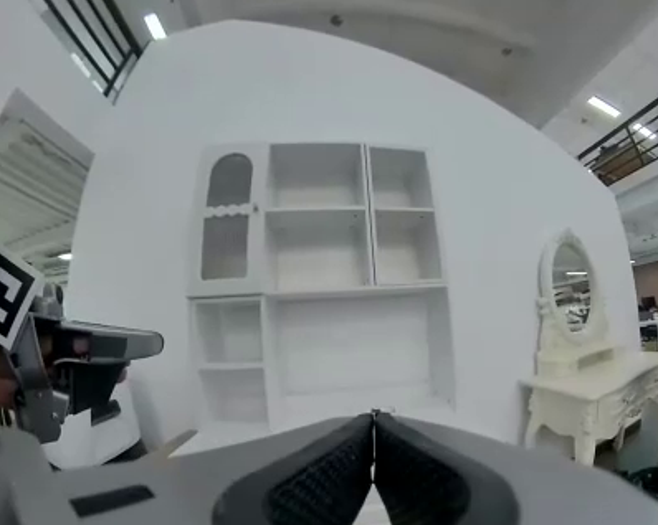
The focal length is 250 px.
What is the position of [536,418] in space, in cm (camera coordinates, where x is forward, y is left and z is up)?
(81.0, -99.1, -75.9)

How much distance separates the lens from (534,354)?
99.2 centimetres

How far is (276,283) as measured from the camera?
3.627 feet

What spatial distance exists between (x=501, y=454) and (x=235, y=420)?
3.604 feet

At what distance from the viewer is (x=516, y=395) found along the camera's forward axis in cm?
94.6

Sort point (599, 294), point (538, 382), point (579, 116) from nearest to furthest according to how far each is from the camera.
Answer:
point (538, 382), point (599, 294), point (579, 116)

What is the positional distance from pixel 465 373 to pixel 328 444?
3.935 feet

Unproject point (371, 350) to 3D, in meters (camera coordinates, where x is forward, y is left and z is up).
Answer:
(1.056, -0.181, -0.395)

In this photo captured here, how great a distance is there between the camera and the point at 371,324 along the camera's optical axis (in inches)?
42.61

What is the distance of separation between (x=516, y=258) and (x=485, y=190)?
1.384 feet

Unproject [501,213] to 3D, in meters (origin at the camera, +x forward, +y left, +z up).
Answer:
(1.180, -0.945, 0.297)

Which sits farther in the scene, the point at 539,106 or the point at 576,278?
the point at 539,106

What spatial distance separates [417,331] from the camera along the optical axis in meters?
1.066

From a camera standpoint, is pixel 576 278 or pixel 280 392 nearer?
pixel 280 392

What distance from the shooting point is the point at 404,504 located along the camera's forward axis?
6.6 centimetres

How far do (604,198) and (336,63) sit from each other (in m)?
2.228

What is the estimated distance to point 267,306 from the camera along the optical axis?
0.897m

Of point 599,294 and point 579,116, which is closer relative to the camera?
point 599,294

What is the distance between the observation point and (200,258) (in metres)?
0.901

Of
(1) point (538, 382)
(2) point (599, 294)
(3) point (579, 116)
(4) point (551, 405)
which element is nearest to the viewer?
(4) point (551, 405)

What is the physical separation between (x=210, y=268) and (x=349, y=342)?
0.642 meters

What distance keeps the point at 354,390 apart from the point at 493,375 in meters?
0.699

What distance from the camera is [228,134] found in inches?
48.94
